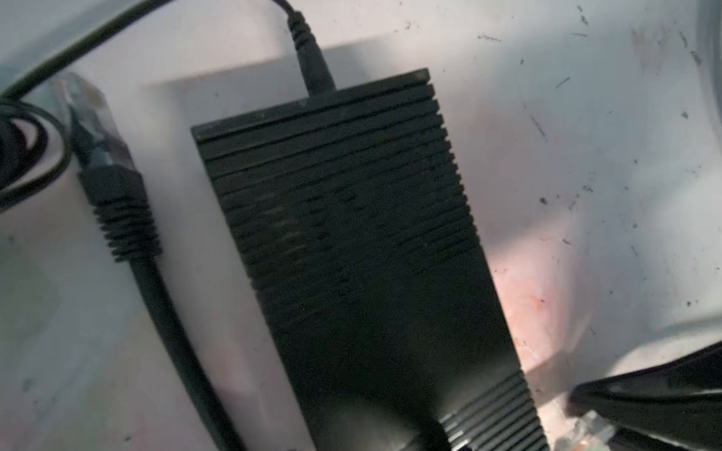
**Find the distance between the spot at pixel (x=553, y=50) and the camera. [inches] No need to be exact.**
Somewhere near 6 inches.

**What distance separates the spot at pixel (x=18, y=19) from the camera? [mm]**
It's about 103 millimetres away.

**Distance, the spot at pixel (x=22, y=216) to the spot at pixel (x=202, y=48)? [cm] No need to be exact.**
I get 7 centimetres.

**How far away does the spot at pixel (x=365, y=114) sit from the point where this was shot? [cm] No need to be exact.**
Its depth is about 10 centimetres.

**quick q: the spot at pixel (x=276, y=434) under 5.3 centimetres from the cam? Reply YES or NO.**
NO

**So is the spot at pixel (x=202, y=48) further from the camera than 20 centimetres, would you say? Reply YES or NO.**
NO

